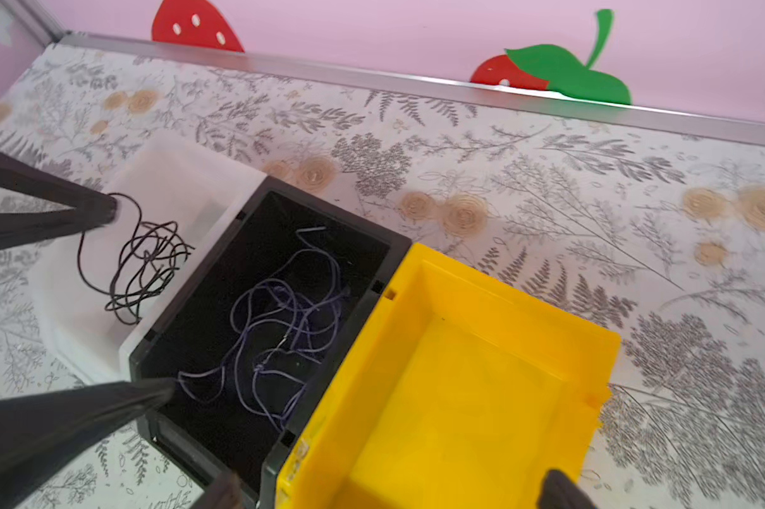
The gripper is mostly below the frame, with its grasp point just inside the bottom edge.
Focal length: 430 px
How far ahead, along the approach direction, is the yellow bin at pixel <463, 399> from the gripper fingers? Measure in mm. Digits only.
153
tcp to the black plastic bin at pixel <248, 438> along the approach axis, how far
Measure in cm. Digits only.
15
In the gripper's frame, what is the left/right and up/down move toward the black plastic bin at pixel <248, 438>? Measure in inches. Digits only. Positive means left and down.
[4, 6]
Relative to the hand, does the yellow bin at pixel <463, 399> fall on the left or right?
right
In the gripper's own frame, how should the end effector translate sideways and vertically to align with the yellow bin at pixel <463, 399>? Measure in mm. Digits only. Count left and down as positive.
[-47, 117]
